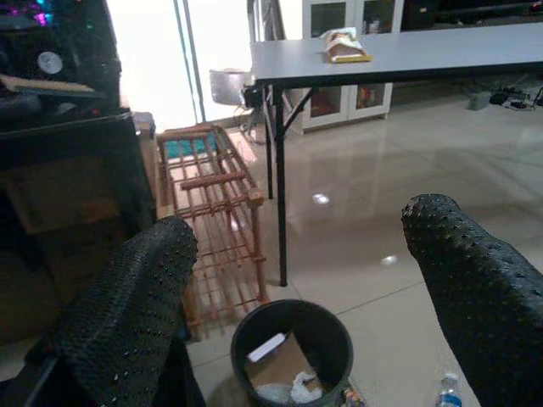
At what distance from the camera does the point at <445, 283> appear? 7.7 centimeters.
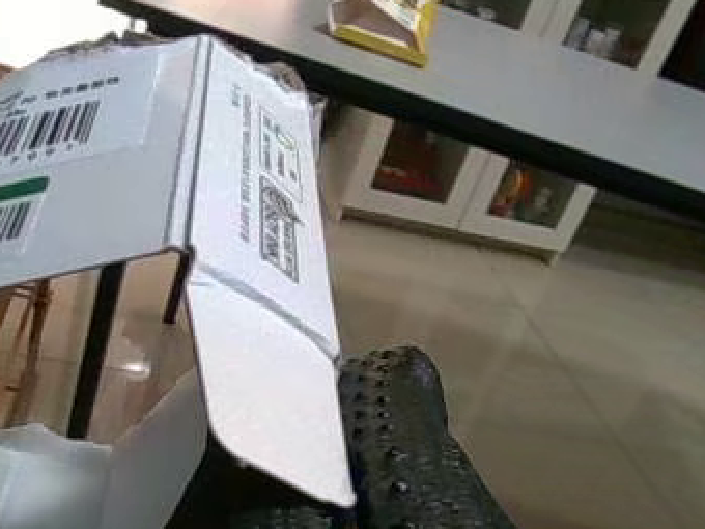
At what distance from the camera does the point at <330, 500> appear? 6.6 centimeters.
